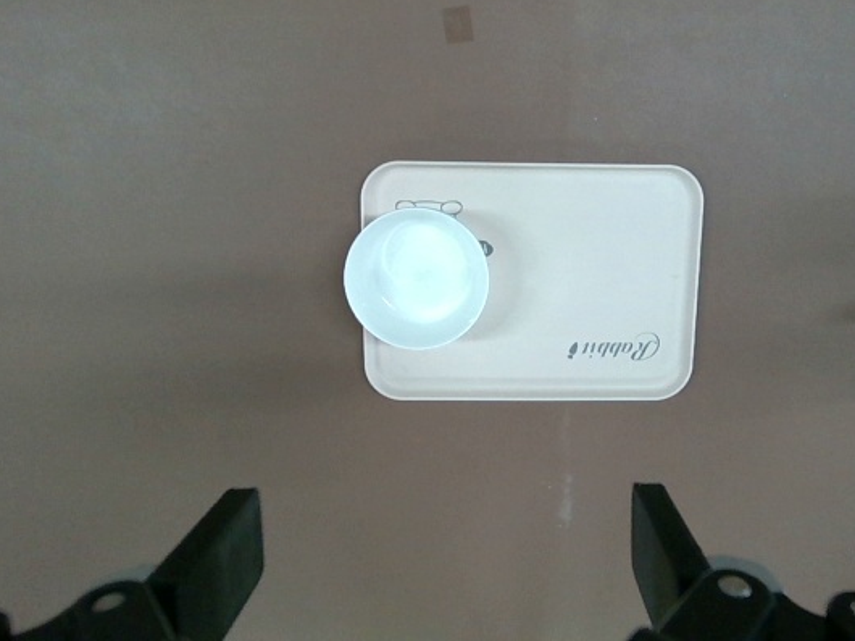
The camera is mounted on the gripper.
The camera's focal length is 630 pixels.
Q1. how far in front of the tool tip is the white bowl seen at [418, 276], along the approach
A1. 0.390 m

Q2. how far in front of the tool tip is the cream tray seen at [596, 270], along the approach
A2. 0.413 m

